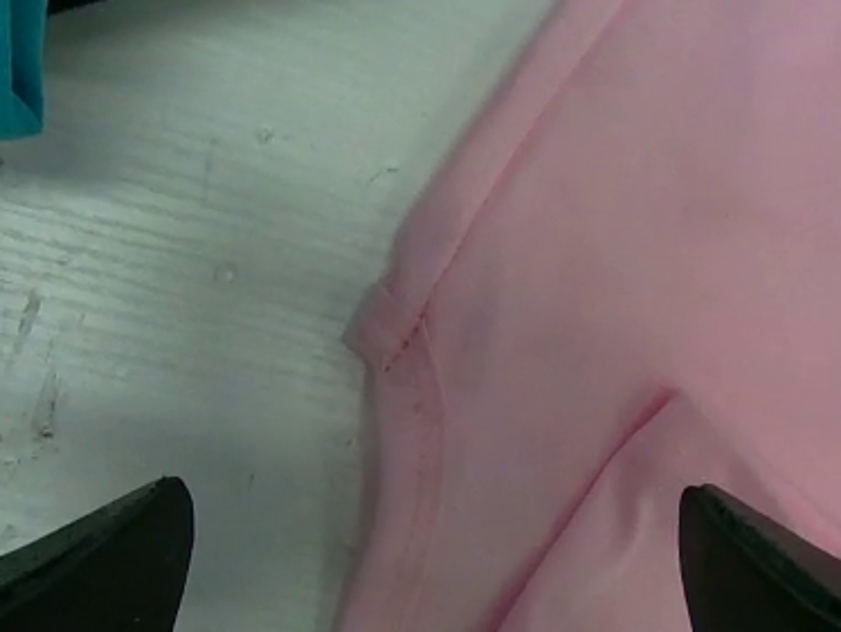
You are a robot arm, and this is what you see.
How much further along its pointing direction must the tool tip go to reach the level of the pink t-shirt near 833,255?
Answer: Approximately 8.1 centimeters.
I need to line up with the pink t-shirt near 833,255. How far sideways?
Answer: 9.2 centimeters right.
